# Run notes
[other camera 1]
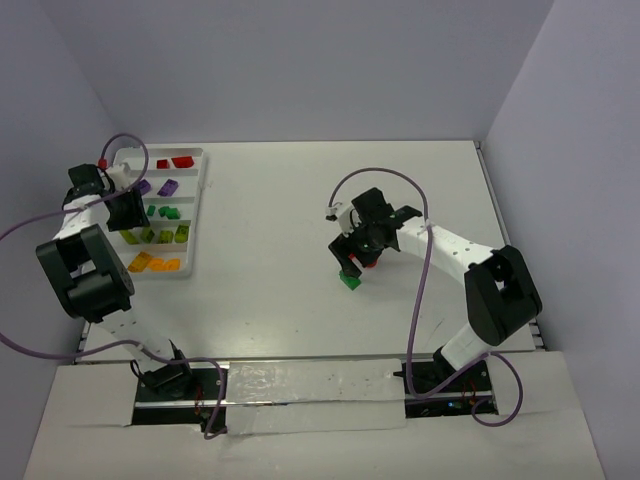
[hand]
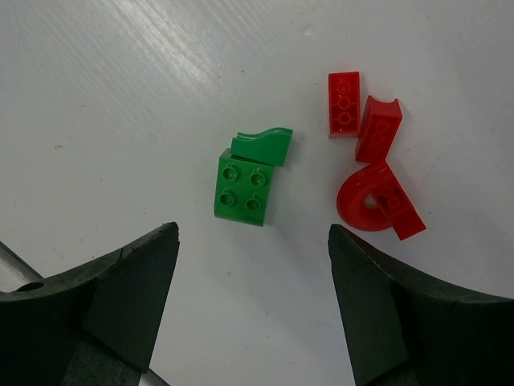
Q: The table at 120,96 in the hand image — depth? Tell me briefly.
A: Roughly 191 mm.
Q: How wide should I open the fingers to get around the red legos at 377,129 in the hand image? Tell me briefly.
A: 18 mm or so.
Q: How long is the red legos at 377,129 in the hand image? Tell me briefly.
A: close to 32 mm
